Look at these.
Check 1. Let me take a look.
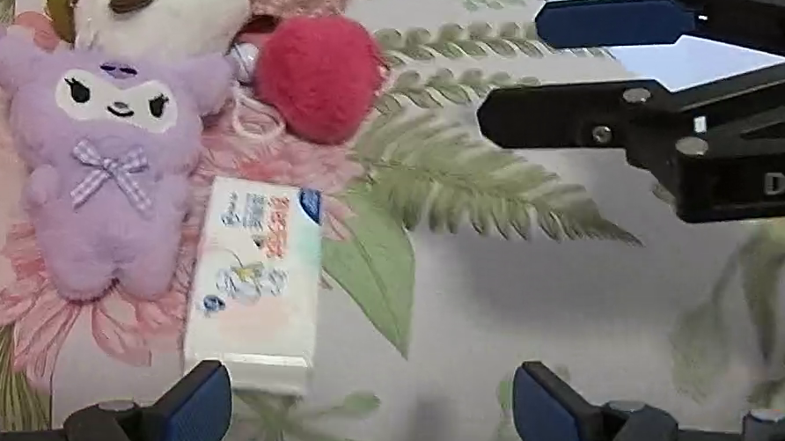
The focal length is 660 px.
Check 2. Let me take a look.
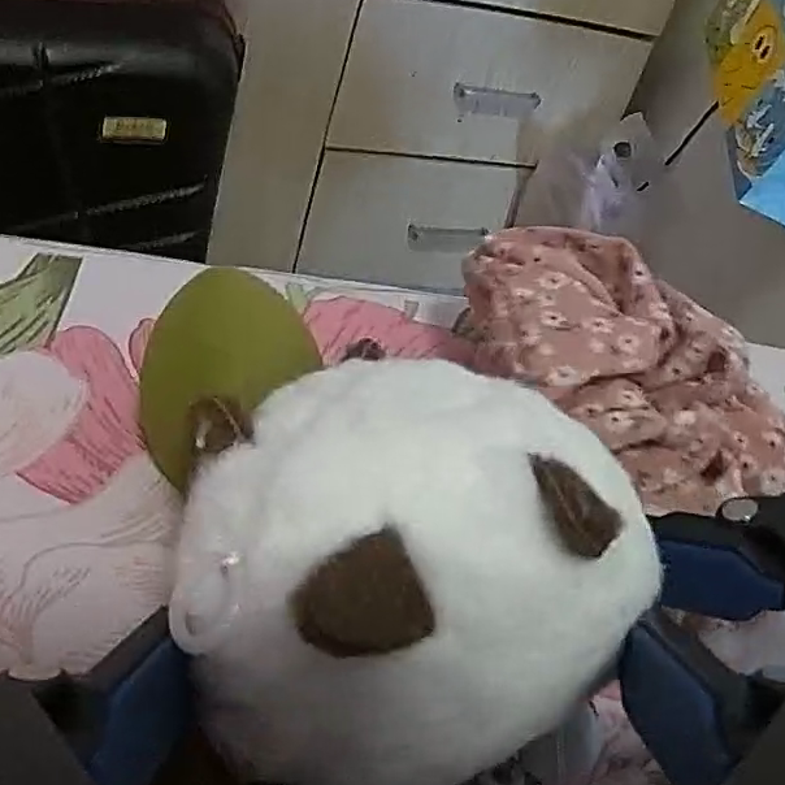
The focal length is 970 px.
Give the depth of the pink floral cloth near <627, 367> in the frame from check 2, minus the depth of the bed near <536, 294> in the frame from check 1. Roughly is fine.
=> -6 cm
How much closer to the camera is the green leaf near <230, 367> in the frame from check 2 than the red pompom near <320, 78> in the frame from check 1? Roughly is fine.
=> 10 cm
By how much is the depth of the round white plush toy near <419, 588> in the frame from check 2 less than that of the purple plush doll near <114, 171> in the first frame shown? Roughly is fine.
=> 9 cm
